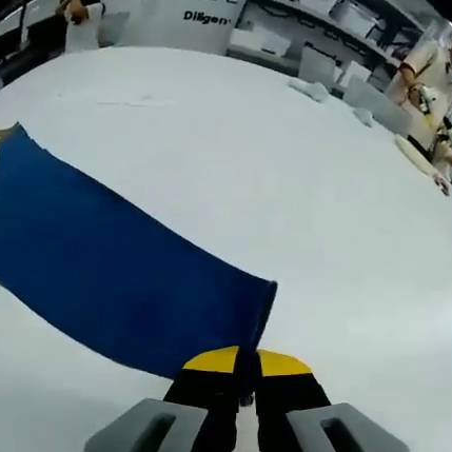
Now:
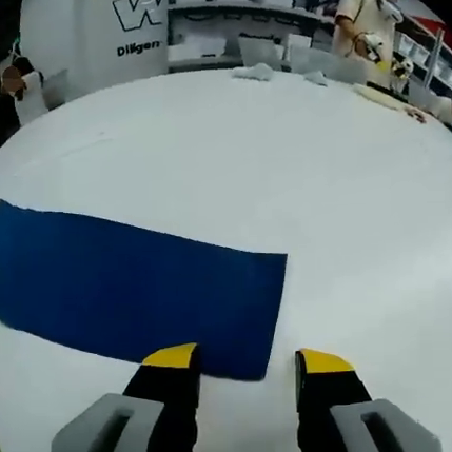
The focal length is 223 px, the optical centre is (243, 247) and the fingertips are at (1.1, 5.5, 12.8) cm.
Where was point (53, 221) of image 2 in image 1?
[65, 174]
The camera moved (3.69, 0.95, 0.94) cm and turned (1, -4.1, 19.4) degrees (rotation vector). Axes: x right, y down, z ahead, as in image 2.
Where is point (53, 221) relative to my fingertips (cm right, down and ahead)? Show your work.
Match in image 1: (65, 174)
Lens distortion: too large to triangulate
Depth ≈ 16.5 cm
Right of the camera ≈ -19.4 cm
Down from the camera ≈ -2.6 cm
From the fingertips = (right, down, depth) − fingertips = (-19.4, -2.6, 16.5) − (1.1, 5.5, 12.8) = (-20.5, -8.1, 3.7) cm
Between the fingers? no
